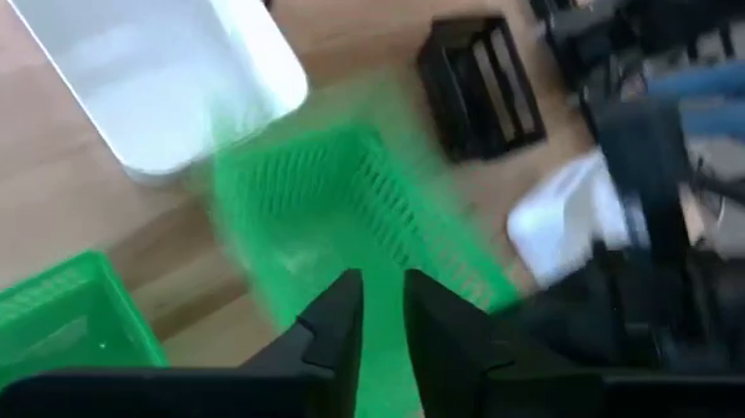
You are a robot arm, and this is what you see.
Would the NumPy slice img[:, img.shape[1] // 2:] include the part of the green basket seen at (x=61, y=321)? no
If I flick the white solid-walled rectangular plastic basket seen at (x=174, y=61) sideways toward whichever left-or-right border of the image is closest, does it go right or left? left
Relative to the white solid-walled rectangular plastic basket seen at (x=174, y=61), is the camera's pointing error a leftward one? no
